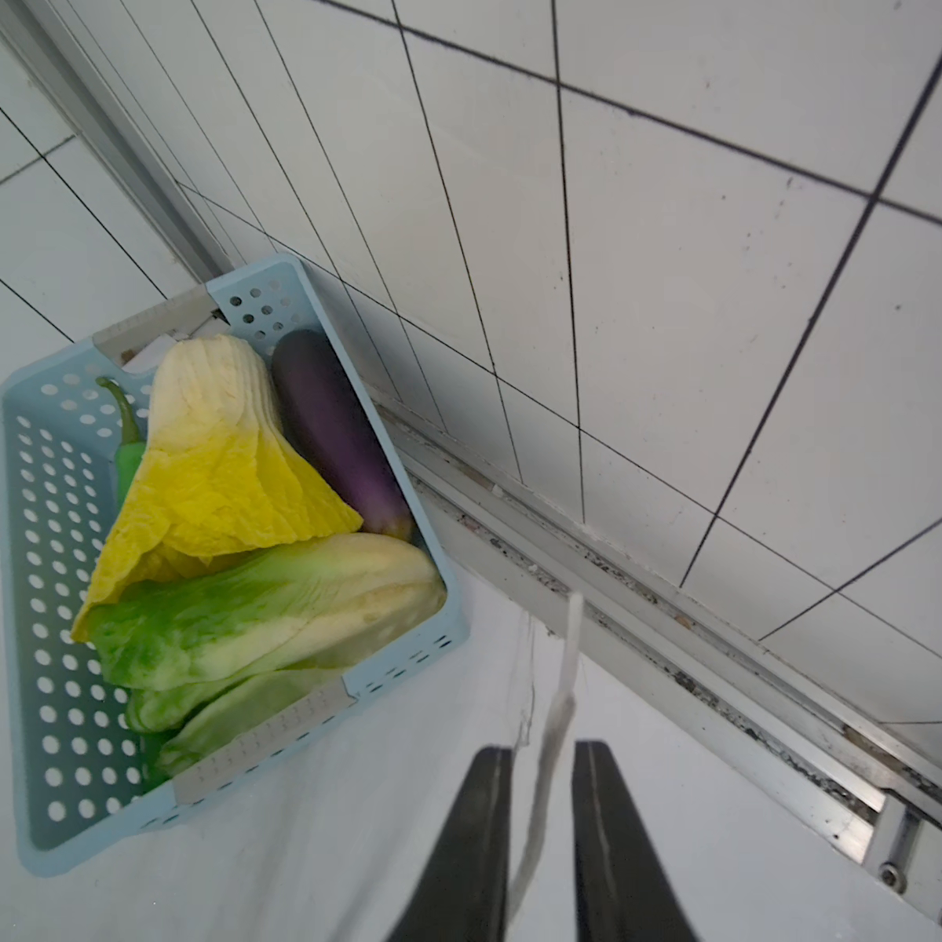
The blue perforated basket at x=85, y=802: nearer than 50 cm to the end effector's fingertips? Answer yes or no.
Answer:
yes
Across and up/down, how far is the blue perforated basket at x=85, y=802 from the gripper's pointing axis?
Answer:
22.3 cm left, then 16.0 cm down
